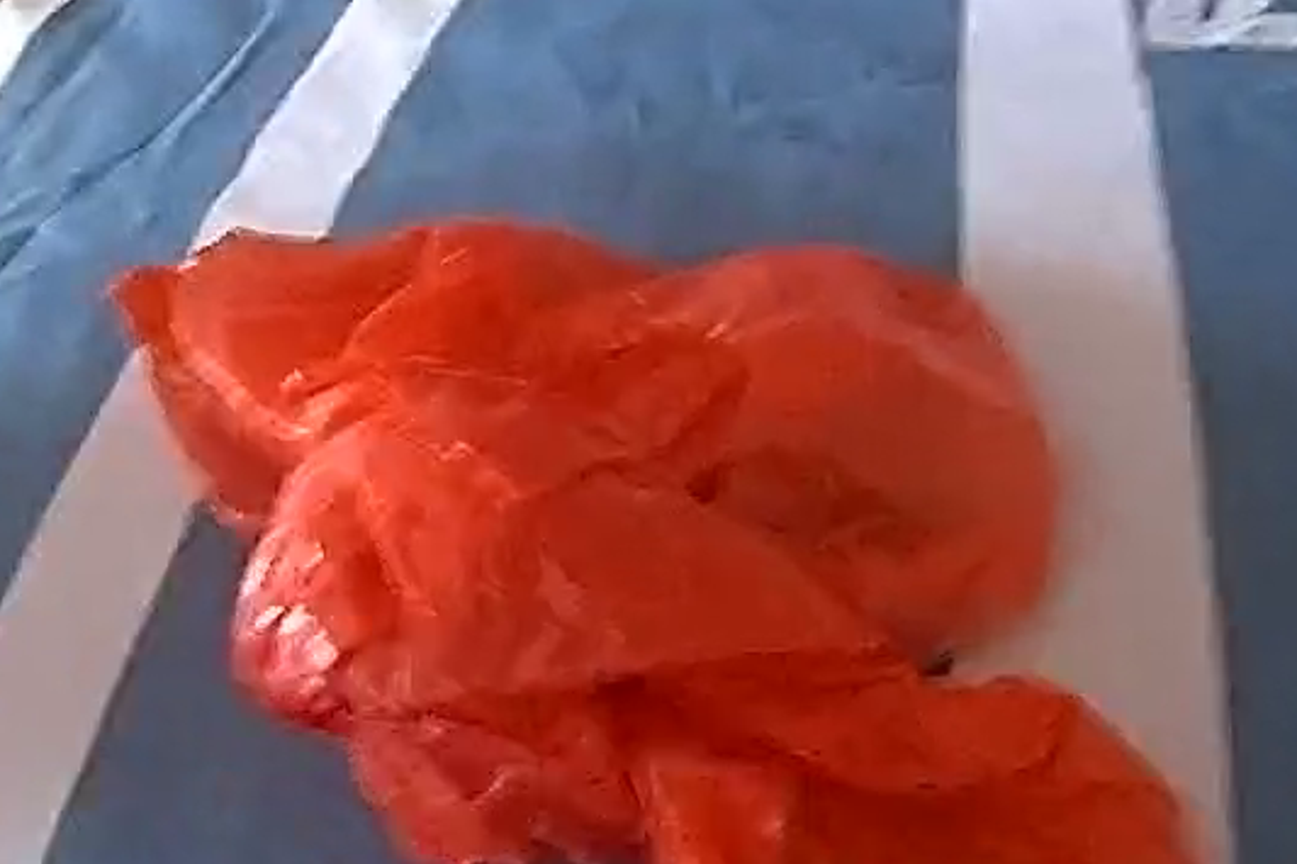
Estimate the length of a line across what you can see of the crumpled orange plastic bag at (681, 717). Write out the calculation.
True size ≈ 7.2 cm
Endpoints: (381, 826), (1047, 586)
Size in the image = √((1047 - 381)² + (826 - 586)²) = 708 px
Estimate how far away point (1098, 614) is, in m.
0.157
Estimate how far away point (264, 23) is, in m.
0.300
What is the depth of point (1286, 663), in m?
0.148
